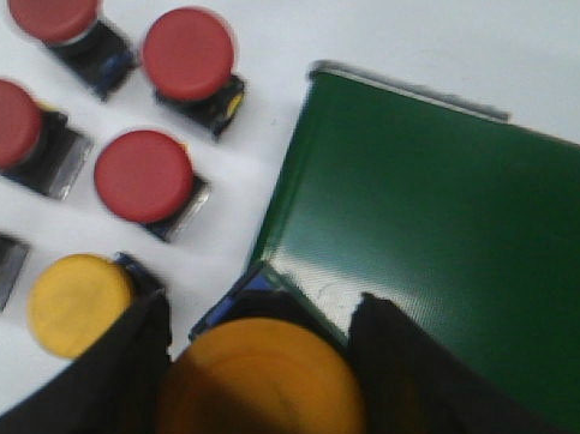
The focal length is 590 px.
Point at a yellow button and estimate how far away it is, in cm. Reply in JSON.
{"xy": [261, 413], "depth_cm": 10.3}
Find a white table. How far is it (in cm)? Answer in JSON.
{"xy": [501, 26], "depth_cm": 31.5}
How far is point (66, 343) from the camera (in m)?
0.217
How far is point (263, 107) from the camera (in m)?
0.308
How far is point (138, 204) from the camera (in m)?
0.224
